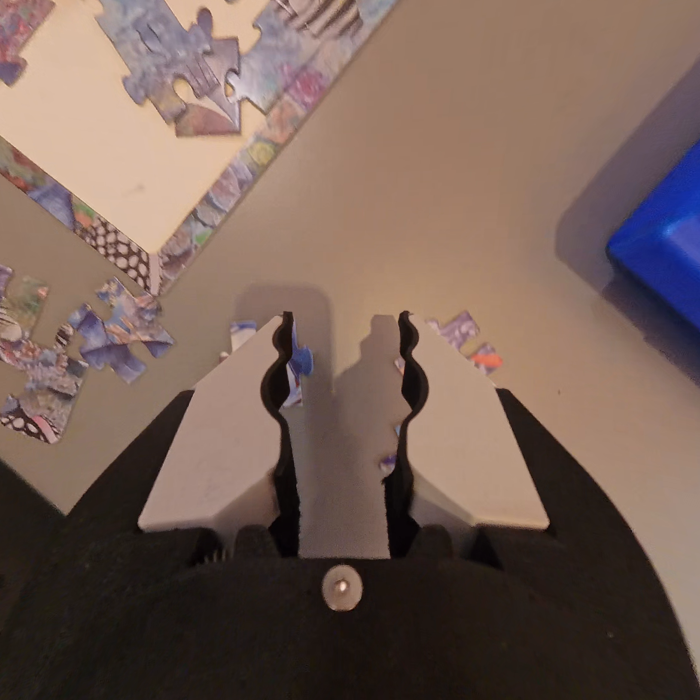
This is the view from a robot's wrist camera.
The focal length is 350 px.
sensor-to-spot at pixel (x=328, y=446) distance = 18.3 cm
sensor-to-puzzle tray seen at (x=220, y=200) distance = 17.8 cm
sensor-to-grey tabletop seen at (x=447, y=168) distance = 17.9 cm
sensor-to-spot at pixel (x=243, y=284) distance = 18.0 cm
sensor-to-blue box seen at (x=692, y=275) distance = 13.5 cm
